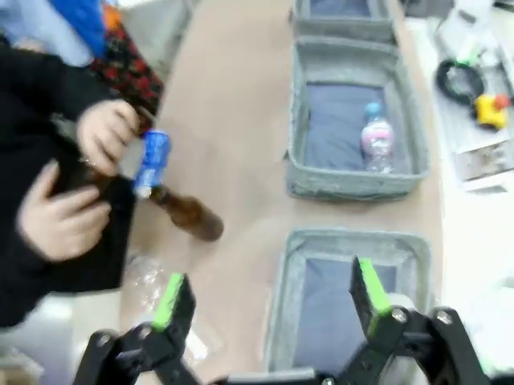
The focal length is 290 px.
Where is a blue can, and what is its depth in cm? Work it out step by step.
Position in the image: (157, 143)
Endpoints: (141, 161), (165, 167)
Size in pixels = √((165 - 141)² + (167 - 161)²) = 25 px
Actual size ≈ 4.9 cm
Distance = focal length · actual size / size in pixels = 290 · 4.9 / 25 = 56.8 cm
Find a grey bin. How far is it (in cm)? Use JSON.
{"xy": [370, 72], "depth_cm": 53.0}
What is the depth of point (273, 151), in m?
0.547
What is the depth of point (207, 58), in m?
0.669
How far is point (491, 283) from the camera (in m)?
0.487
